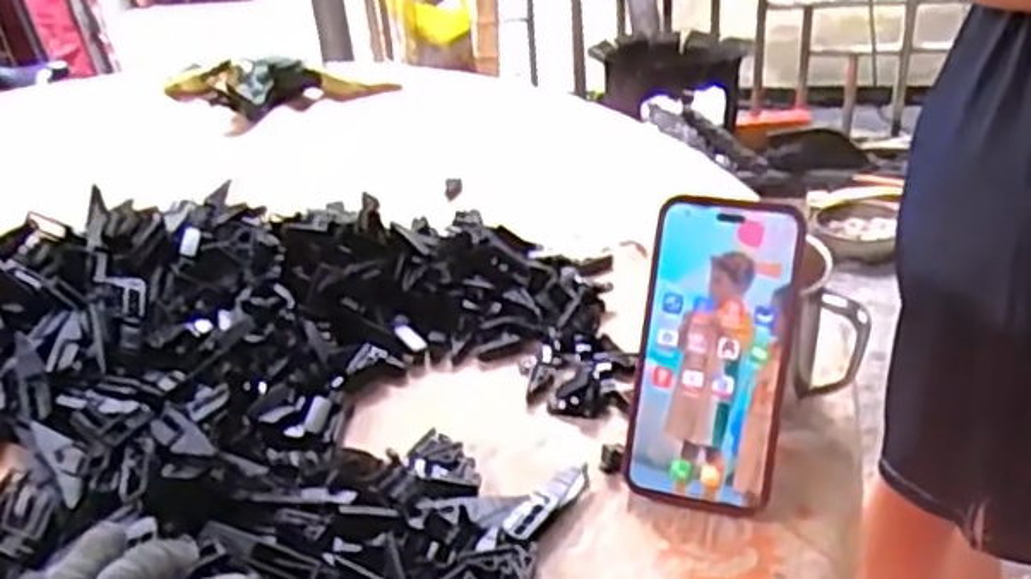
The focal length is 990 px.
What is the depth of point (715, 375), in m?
0.517
